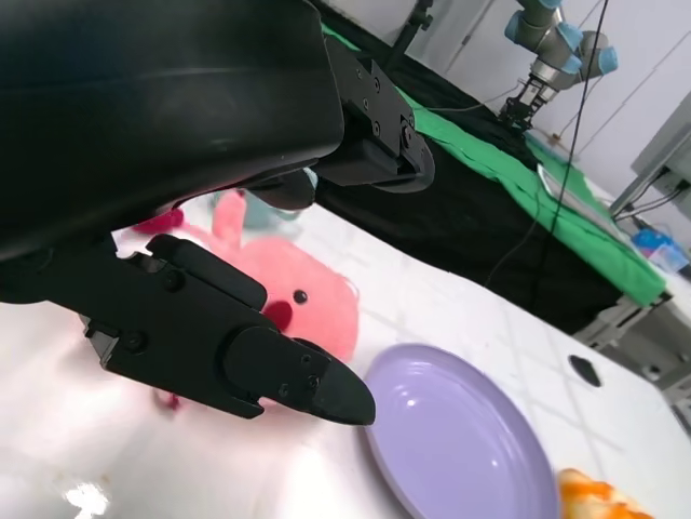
1. Is the spot at pixel (121,337) nearer to the camera than the spot at pixel (650,479), or the other way round? Return JSON.
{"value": "spot at pixel (121,337)"}
2. Using depth, how far is the spot at pixel (618,156) from the spot at pixel (300,427) in inches? A rough figure will do. Return JSON.
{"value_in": 76}
3. What depth would a depth sensor at the camera report for the spot at pixel (470,231) in inches? A rough figure will do. Return JSON.
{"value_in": 36}
4. I'd like the distance from the camera to the spot at pixel (525,195). (in inches) A rough figure will do. Return JSON.
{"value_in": 35}
5. In three-dimensional space, how far apart are the spot at pixel (470,231) and the spot at pixel (121,337) in inches? A rough figure will do. Return JSON.
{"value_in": 35}
6. How far do you reckon the spot at pixel (186,107) is from the spot at pixel (525,195) in inches? A rough figure will do. Return JSON.
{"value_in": 37}
7. Of the spot at pixel (300,427) and the spot at pixel (618,156), which is a longer way from the camera? Return JSON.
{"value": "spot at pixel (618,156)"}
